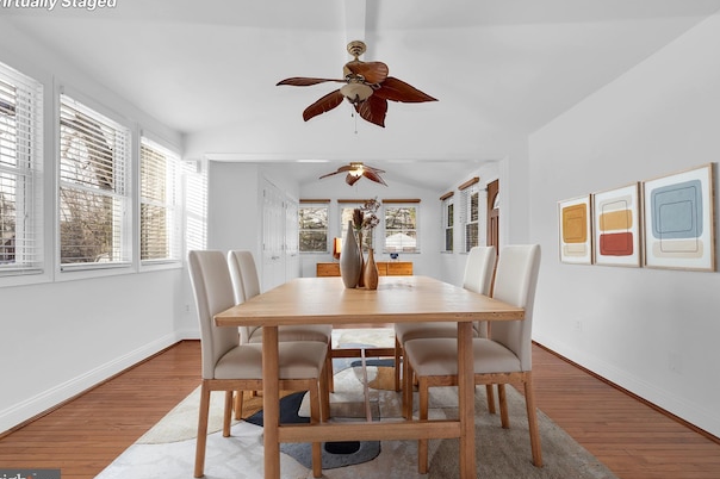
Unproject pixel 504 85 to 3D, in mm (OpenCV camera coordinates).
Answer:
(1312, -1397, 3357)

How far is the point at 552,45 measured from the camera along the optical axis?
8.85 feet

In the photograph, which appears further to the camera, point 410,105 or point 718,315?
point 410,105

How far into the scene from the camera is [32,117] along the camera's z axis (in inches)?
94.8

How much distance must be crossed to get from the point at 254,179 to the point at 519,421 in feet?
12.3

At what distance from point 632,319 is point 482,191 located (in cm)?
328

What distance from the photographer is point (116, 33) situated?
2.50m

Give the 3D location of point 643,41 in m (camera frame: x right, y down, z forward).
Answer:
(1.91, -1.34, 2.51)

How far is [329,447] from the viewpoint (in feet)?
6.35

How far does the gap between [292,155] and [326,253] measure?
170 inches

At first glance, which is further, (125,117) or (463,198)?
(463,198)

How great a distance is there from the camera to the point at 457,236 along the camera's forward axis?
22.9ft

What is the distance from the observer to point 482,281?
8.18ft

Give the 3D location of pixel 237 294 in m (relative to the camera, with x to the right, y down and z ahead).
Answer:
(-0.79, 0.36, 2.40)

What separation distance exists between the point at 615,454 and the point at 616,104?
8.33 ft

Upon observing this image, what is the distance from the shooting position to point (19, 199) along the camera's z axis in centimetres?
233

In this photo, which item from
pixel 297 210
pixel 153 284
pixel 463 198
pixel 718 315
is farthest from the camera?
pixel 297 210

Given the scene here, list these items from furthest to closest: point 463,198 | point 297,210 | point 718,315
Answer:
point 297,210
point 463,198
point 718,315

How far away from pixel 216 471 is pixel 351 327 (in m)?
3.21

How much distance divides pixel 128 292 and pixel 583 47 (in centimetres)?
418

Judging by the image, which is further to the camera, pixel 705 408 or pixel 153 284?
pixel 153 284

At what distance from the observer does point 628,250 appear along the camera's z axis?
110 inches

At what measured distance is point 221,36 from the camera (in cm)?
267
